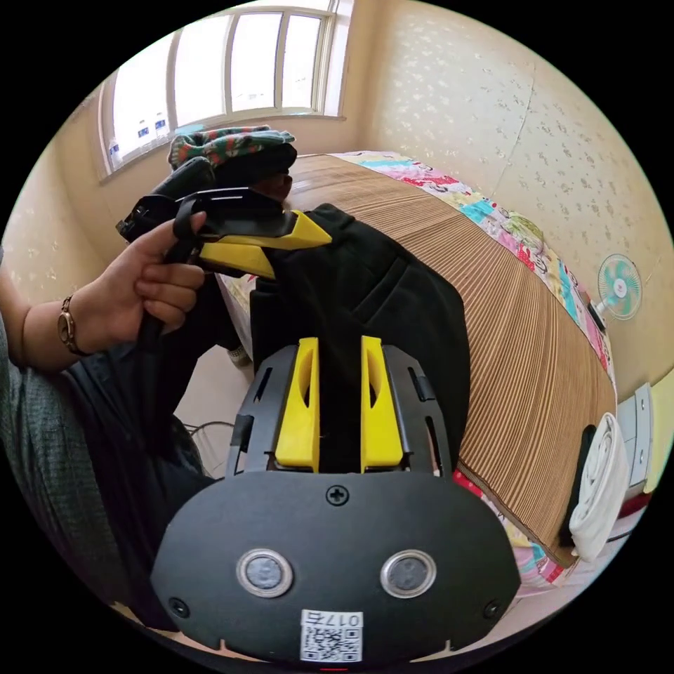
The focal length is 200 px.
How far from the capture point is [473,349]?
12.76 inches
